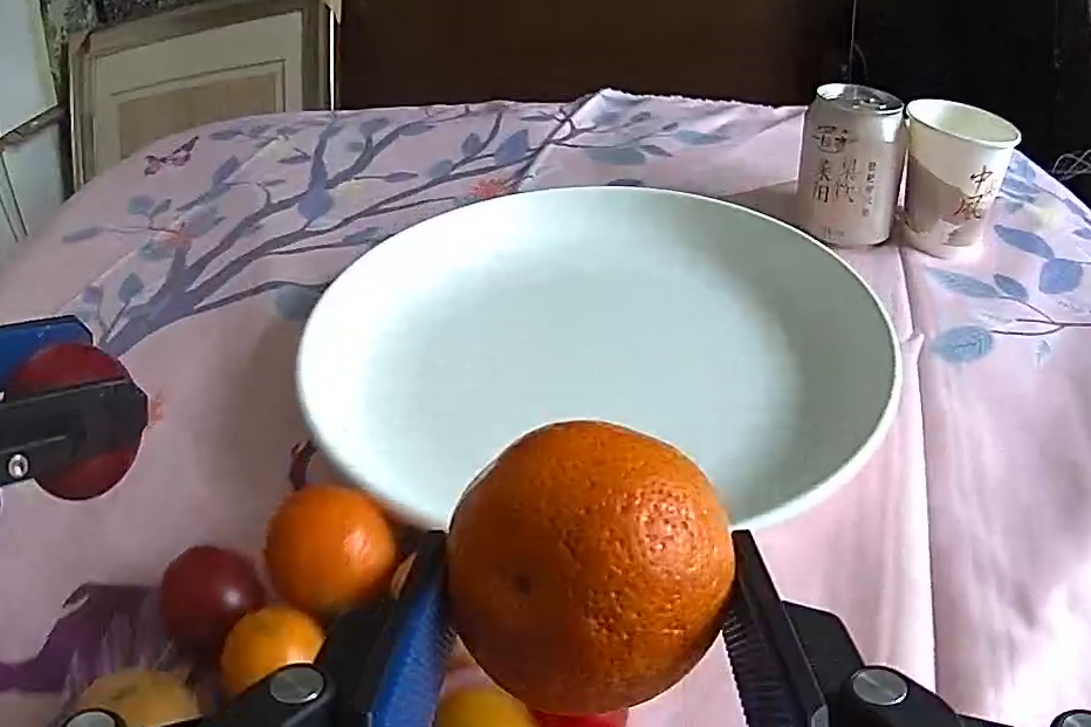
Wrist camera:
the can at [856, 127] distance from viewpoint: 37.7 cm
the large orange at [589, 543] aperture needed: 4.2 cm
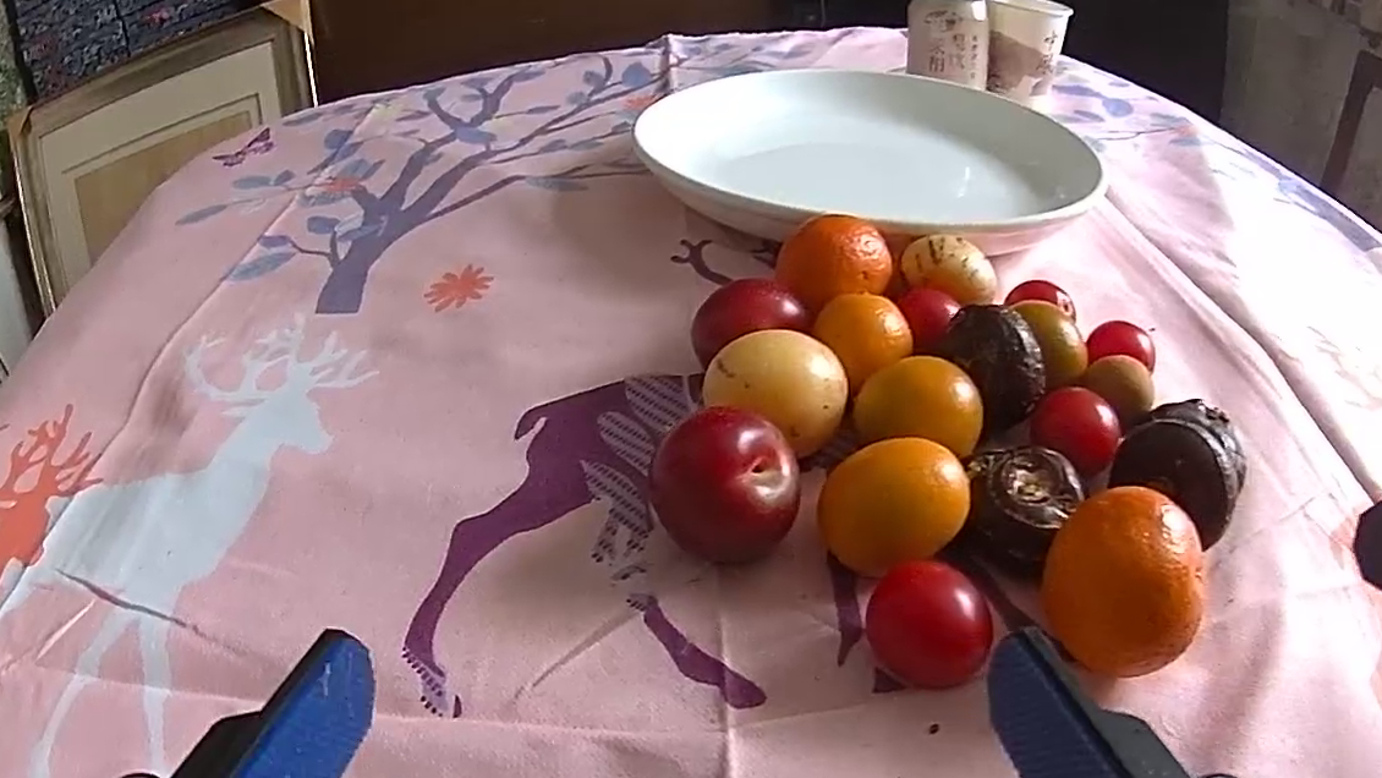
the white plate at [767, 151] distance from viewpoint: 42.3 cm
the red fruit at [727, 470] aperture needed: 3.9 cm
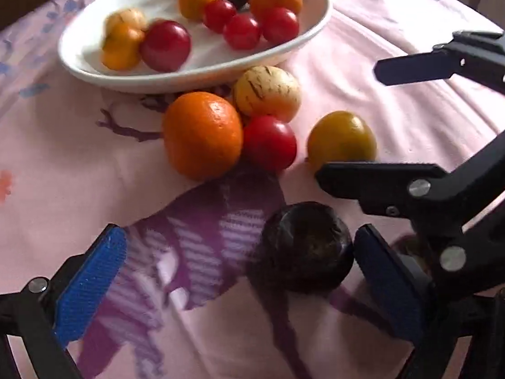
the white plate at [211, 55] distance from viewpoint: 21.0 cm
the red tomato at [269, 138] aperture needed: 3.0 cm
